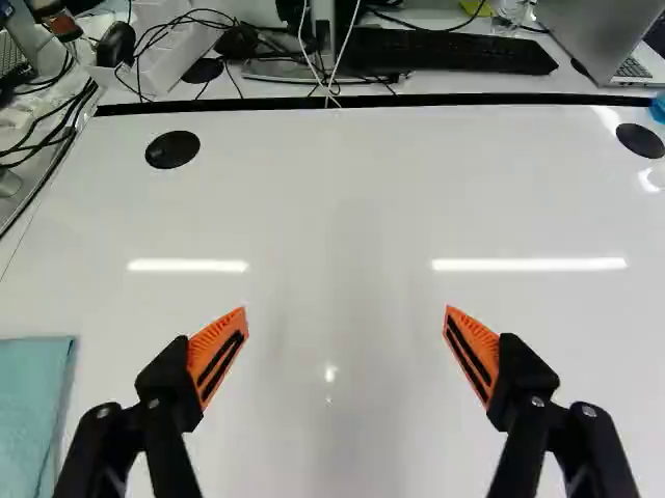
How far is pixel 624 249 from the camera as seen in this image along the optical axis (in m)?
0.334

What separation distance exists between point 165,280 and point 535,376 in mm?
369

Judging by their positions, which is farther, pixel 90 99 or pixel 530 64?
pixel 90 99

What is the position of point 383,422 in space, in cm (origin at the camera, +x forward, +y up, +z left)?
(24.9, -16.6, -4.3)

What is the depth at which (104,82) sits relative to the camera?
0.462m

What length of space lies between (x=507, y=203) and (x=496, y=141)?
0.438 ft

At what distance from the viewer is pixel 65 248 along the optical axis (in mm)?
327

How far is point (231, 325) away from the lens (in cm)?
15.9

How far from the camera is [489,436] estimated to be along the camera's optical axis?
0.801ft

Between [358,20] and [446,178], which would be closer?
[446,178]

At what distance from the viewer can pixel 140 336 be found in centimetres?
28.1

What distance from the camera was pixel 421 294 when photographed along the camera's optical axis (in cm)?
30.7

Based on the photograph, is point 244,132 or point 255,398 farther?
point 244,132

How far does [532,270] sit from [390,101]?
0.384m

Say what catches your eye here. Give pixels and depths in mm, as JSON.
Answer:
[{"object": "table", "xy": [343, 208], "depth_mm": 362}]

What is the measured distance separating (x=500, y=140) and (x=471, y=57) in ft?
0.646

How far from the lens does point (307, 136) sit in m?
0.425

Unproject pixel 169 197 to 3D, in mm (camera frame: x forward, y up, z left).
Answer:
(367, 91, 255)
